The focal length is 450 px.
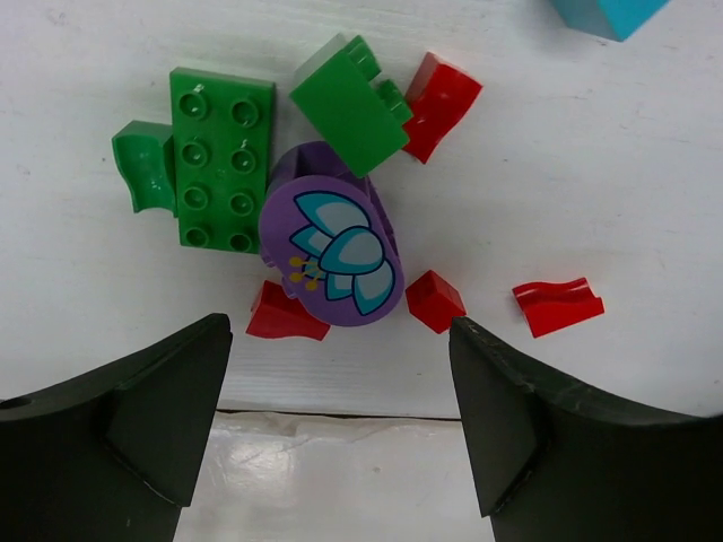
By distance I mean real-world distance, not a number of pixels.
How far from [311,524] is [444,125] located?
0.292 meters

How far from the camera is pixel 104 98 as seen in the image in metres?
0.147

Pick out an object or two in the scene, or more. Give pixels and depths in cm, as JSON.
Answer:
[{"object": "green plate", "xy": [223, 158], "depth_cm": 15.1}, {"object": "flower", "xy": [333, 243], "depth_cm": 14.7}, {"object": "green brick", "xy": [350, 102], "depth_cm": 12.1}]

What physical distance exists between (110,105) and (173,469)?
4.67 inches

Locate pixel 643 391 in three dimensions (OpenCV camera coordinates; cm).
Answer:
(16.5, 6.6, 25.0)

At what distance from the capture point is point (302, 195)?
0.449 feet

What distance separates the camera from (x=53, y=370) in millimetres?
220

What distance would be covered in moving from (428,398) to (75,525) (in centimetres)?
19.5

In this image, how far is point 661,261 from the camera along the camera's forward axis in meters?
0.196

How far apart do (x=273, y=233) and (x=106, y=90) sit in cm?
7.3

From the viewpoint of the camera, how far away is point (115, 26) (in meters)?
0.135

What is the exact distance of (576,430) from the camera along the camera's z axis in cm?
6.1

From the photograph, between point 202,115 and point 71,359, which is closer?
point 202,115

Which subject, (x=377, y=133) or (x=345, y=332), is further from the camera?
(x=345, y=332)

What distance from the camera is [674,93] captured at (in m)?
0.154

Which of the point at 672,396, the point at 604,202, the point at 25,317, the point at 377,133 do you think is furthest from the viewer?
the point at 672,396

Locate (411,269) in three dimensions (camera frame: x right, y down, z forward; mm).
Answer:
(26, -3, 193)

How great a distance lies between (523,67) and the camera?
14.7cm
